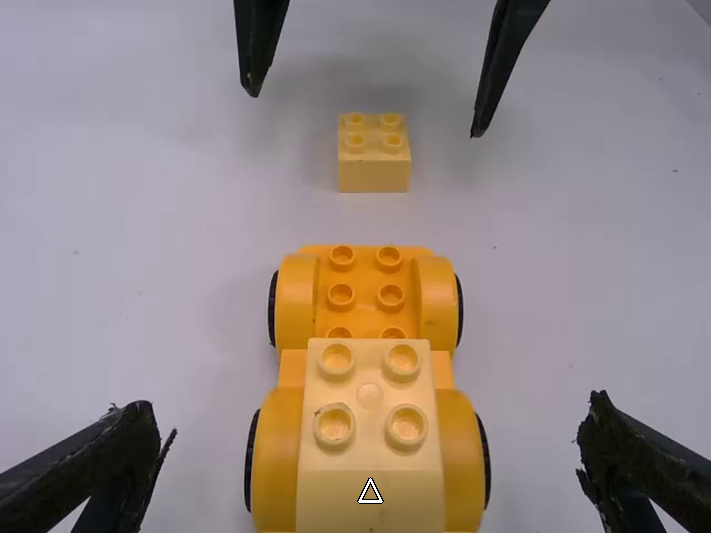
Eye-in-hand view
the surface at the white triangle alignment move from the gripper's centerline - right 0.0 inches / down 0.5 inches
